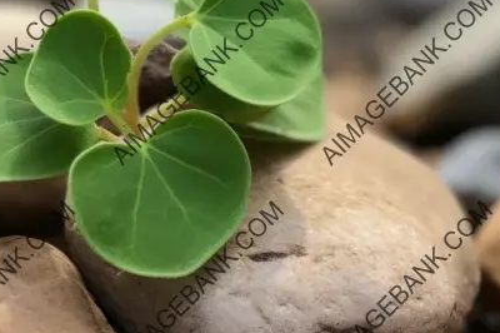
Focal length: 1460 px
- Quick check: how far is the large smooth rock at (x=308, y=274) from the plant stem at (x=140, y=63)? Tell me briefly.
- ~3.5 centimetres
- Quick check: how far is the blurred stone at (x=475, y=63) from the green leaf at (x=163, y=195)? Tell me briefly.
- ~10.4 centimetres
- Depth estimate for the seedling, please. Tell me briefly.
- Maybe 18.6 centimetres.
